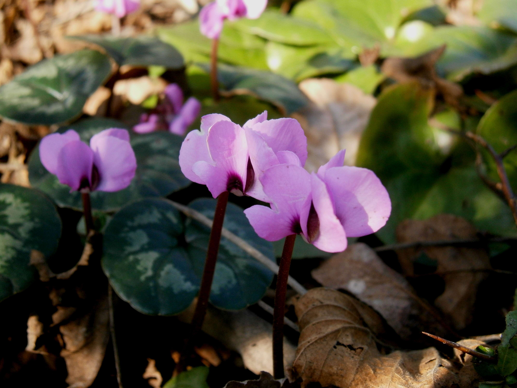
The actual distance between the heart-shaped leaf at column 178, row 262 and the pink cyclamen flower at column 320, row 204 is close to 5.8cm.
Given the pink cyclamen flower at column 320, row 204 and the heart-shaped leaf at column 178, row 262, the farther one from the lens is the heart-shaped leaf.
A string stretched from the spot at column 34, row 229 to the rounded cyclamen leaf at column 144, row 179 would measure 3.3cm.
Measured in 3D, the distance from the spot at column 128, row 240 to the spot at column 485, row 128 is 10.9cm.
